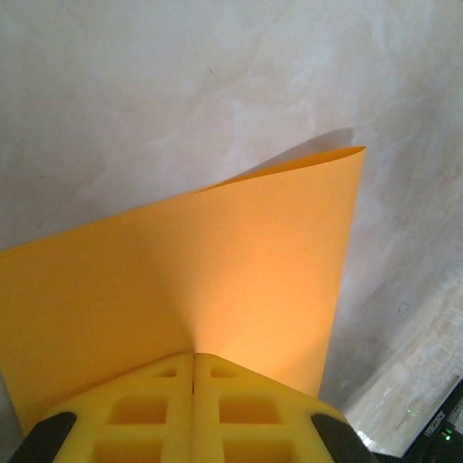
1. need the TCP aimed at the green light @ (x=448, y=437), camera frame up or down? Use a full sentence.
Seen from the hand camera, aiming at the green light @ (x=448, y=437) calls for a shift down.
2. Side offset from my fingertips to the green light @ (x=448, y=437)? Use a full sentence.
Centering the tool tip on the green light @ (x=448, y=437) calls for a sideways translation of 268 mm right.
